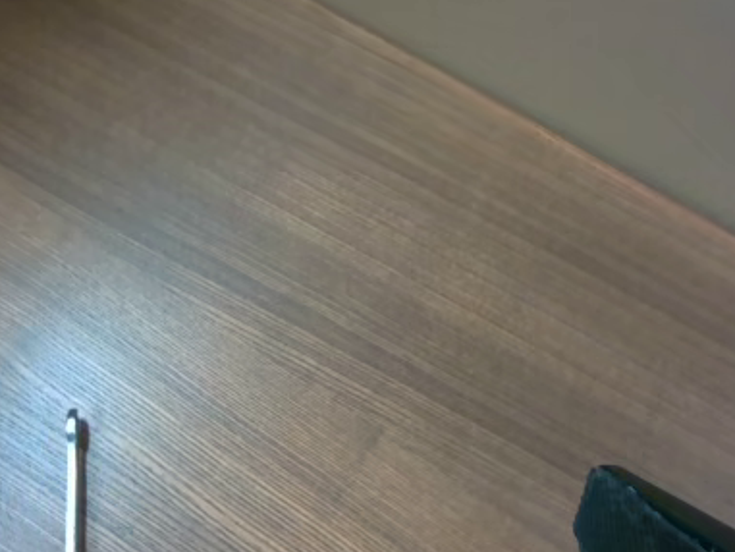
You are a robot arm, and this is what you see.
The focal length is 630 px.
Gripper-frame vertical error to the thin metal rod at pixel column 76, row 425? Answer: Shift 6.2 in down.
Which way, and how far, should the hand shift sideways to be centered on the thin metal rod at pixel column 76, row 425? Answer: It comes to 4.7 in to the left.
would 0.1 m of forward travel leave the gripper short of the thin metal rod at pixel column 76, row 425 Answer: Yes.
